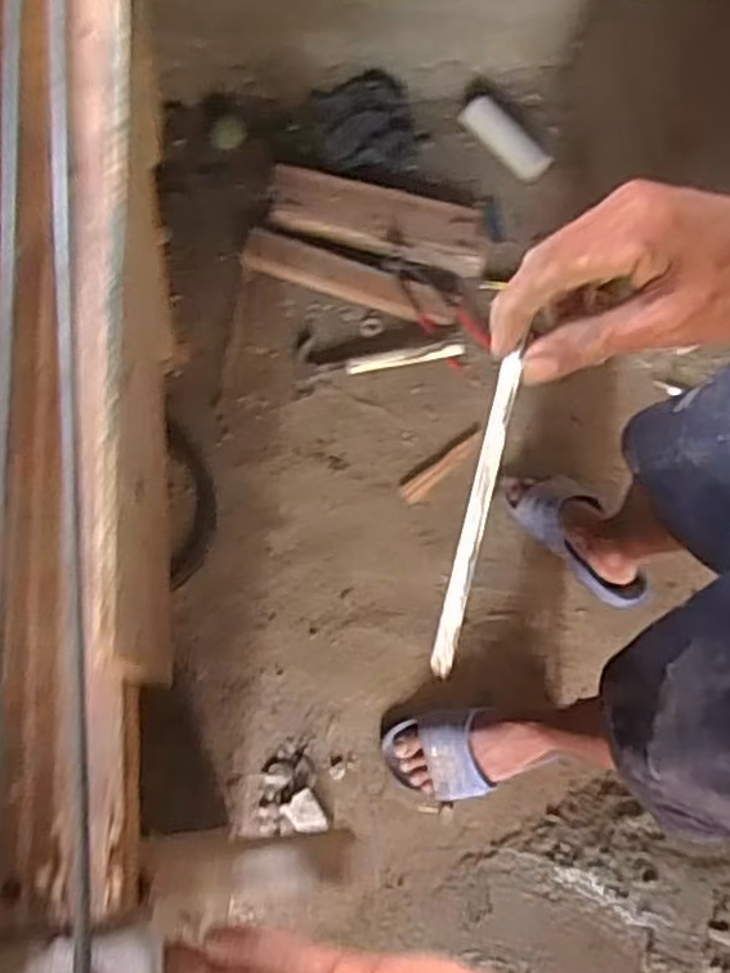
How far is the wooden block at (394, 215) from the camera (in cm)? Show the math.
Edges: (268, 192), (493, 250)
Physical size ≈ 41.3 cm
Apparent size = √((493 − 268)² + (250 − 192)²) = 232 px
Focal length ≈ 810 px
Distance from the camera = focal length × physical size / apparent size = 810 × 41.3 / 232 = 144.2 cm
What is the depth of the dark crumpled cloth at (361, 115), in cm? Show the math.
Edges: (312, 137), (427, 137)
Physical size ≈ 21.5 cm
Apparent size = 427 − 312 = 115 px
Distance from the camera = focal length × physical size / apparent size = 810 × 21.5 / 115 = 151.4 cm
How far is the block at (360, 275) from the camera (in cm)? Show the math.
Edges: (243, 245), (456, 313)
Physical size ≈ 38.6 cm
Apparent size = √((456 − 243)² + (313 − 245)²) = 224 px
Distance from the camera = focal length × physical size / apparent size = 810 × 38.6 / 224 = 139.6 cm
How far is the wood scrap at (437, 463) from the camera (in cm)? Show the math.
Edges: (401, 500), (481, 431)
Physical size ≈ 16.9 cm
Apparent size = √((481 − 401)² + (500 − 431)²) = 106 px
Distance from the camera = focal length × physical size / apparent size = 810 × 16.9 / 106 = 129.1 cm
